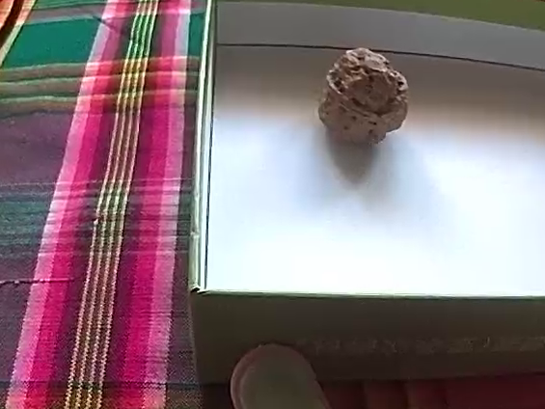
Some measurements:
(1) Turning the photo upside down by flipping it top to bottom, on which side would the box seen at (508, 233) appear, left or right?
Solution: right
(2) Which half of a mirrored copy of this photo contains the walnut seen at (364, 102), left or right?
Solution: left
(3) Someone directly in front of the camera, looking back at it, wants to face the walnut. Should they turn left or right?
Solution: left
